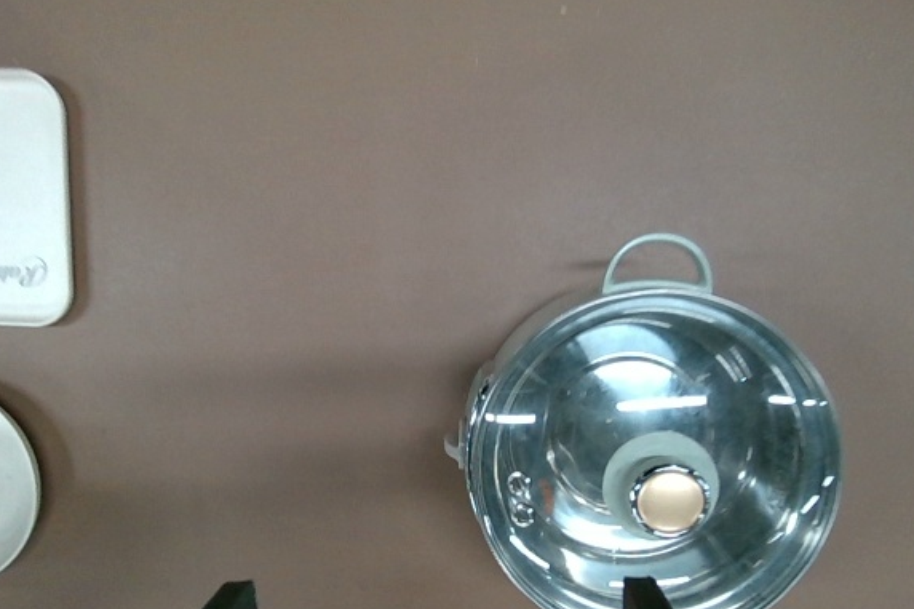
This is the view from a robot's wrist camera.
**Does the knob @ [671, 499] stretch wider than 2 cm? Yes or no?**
Yes.

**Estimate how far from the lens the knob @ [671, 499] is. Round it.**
0.36 m.

